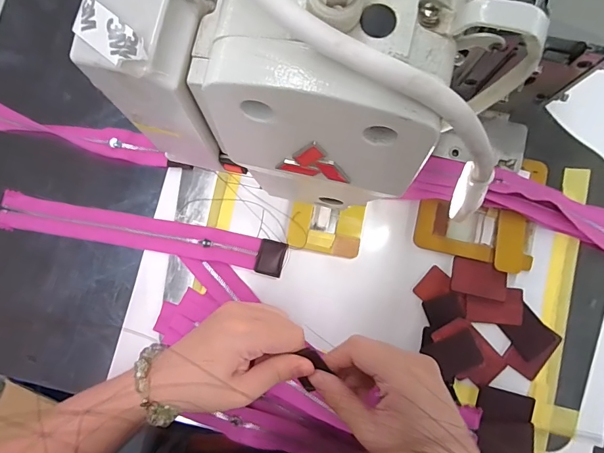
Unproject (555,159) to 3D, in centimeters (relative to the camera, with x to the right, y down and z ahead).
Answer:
(25.1, -6.6, 41.2)

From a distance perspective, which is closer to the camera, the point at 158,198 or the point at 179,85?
the point at 179,85

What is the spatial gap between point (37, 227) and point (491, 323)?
18.30 inches

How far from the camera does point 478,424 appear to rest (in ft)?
1.177

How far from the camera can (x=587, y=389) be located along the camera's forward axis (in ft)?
1.243

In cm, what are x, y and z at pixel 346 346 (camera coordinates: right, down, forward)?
(2.9, 8.3, 26.5)

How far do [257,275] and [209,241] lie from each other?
5.7 centimetres

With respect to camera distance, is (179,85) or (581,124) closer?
(179,85)

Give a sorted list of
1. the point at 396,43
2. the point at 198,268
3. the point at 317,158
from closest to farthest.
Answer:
the point at 396,43, the point at 317,158, the point at 198,268

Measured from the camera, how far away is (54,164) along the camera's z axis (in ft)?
1.271

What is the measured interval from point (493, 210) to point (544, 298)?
9.7cm

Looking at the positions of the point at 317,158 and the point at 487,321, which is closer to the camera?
the point at 317,158

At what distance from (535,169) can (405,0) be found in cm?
32.1

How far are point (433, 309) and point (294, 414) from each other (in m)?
0.166

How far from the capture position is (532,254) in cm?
39.6

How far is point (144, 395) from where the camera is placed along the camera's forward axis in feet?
0.851

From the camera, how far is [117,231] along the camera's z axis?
0.385m

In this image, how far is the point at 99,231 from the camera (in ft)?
1.263

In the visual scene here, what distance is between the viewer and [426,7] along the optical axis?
5.78 inches

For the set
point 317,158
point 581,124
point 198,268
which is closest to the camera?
point 317,158

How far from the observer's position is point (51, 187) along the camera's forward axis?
394 mm

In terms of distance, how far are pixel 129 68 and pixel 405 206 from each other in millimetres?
302

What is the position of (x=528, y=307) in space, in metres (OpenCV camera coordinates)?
(0.214, 0.078, 0.386)
